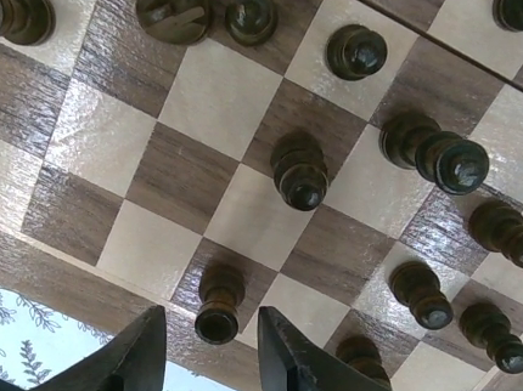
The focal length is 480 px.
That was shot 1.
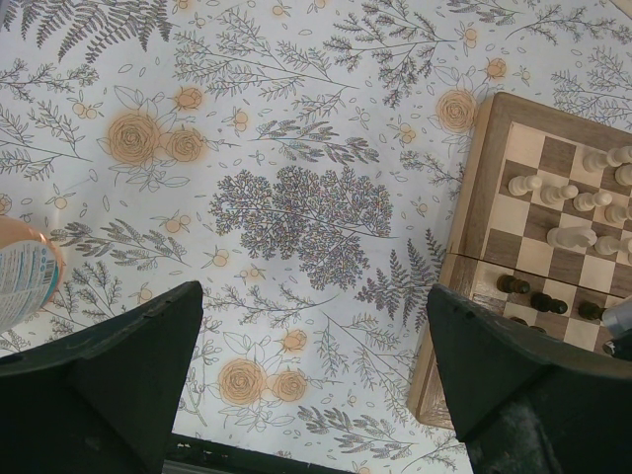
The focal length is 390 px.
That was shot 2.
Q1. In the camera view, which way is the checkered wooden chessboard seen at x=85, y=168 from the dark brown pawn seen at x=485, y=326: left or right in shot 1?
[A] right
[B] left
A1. [B]

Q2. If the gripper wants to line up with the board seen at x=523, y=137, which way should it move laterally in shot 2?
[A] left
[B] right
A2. [B]

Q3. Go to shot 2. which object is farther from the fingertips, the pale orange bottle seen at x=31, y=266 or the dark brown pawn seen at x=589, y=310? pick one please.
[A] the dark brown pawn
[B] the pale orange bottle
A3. [A]

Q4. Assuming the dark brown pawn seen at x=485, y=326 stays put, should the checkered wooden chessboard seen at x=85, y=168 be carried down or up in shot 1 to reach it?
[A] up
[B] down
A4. [B]

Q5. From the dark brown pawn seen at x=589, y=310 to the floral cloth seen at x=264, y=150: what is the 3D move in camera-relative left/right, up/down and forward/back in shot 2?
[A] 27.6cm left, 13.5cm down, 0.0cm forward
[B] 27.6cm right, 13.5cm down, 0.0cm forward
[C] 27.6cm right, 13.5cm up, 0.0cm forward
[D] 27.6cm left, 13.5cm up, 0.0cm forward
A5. [D]

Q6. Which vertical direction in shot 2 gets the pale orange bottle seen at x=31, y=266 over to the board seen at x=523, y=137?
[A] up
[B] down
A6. [A]

